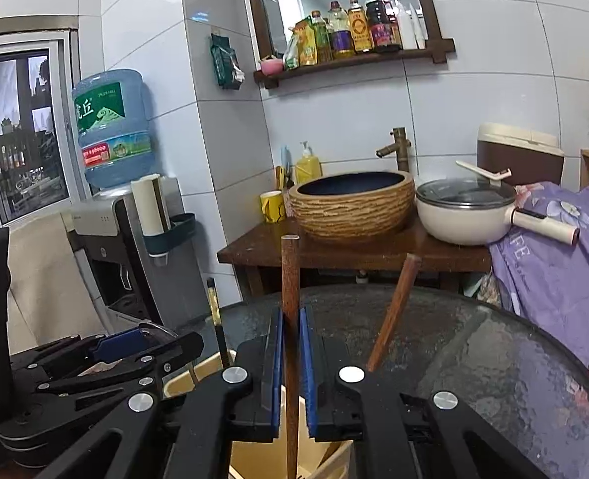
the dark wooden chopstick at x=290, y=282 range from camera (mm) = 121
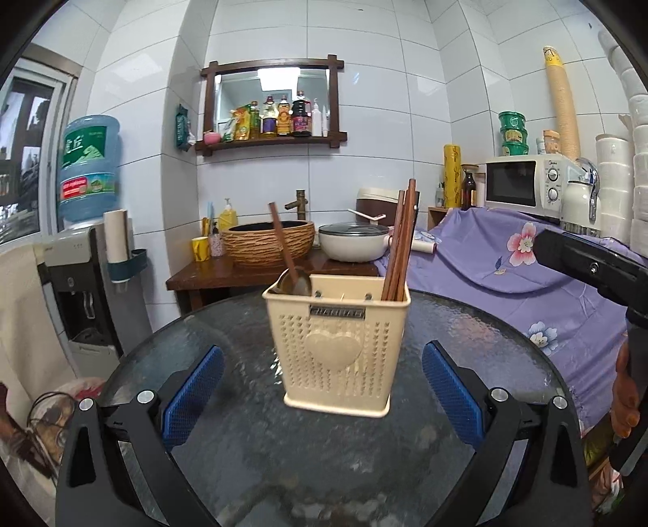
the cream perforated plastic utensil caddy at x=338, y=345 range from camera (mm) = 237
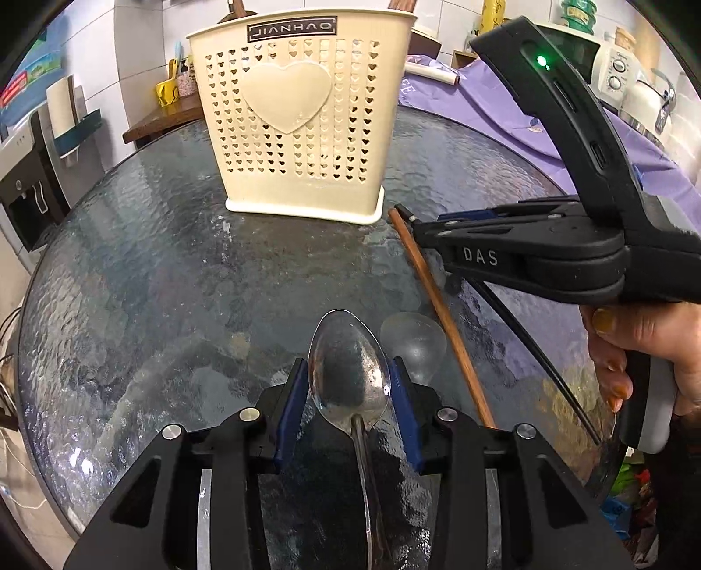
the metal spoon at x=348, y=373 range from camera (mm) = 119
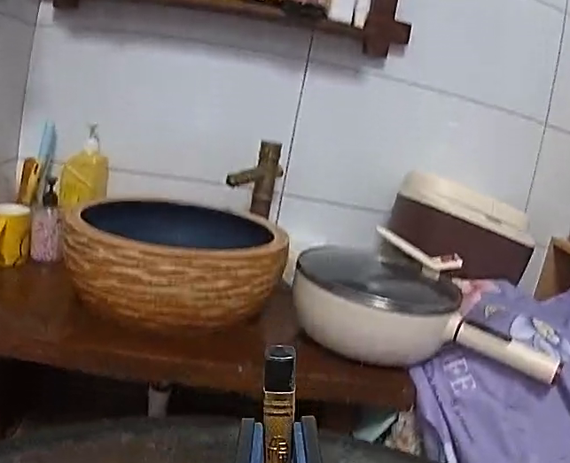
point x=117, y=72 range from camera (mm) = 1085
